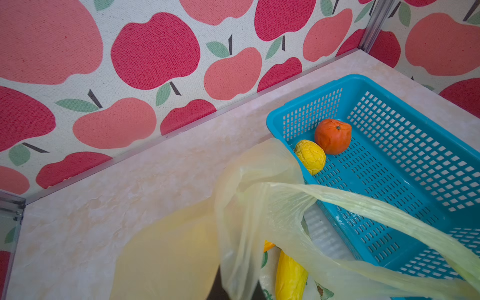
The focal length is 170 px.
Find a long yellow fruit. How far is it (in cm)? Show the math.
Pixel: (292, 275)
Opposite edges: (276, 274), (306, 279)
Size in pixels = √((306 − 276)² + (279 − 274)²) = 30 px
Physical size ≈ 4.7 cm
Depth = focal length × physical size ÷ size in pixels = 170 × 4.7 ÷ 30 = 26.6 cm
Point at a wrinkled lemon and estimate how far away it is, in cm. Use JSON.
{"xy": [310, 154], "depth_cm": 34.1}
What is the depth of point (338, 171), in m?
0.384
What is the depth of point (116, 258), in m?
0.342
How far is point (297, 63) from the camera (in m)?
0.570
